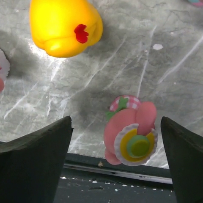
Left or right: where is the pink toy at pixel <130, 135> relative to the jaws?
right
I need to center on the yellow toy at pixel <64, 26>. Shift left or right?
left
